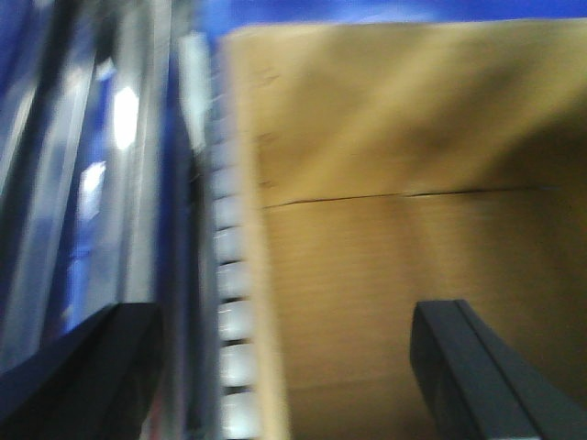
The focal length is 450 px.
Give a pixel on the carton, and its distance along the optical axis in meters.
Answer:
[413,183], 0.421 meters

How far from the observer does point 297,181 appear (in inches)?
15.34

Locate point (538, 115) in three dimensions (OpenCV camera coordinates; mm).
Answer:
(201, -66, 358)

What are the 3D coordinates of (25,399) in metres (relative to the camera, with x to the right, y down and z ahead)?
(-0.039, 0.030, 0.070)

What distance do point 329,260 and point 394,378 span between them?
105 millimetres

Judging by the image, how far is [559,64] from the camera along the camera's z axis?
0.34 meters

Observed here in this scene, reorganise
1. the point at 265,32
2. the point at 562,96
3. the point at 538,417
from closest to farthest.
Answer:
the point at 538,417, the point at 265,32, the point at 562,96

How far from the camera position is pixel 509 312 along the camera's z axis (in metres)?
0.39

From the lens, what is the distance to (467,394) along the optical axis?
81 mm

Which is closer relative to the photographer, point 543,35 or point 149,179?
point 543,35

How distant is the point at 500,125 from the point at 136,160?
1.112 ft

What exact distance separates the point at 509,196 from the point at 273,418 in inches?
13.69

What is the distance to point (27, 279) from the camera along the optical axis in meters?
0.39

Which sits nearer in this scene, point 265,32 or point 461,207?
point 265,32

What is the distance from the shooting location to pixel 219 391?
0.35 meters

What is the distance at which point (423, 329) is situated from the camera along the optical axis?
104 millimetres

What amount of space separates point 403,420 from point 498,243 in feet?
0.60

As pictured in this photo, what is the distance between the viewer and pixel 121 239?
1.351 feet
